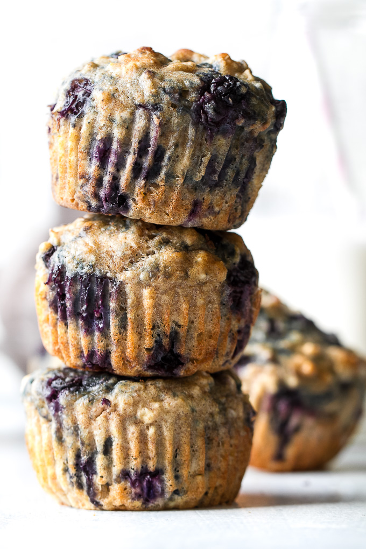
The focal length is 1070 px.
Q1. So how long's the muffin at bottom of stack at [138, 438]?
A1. 0.069 meters

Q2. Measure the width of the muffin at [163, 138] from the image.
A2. 0.067 meters

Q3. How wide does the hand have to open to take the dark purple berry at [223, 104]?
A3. 0.017 meters

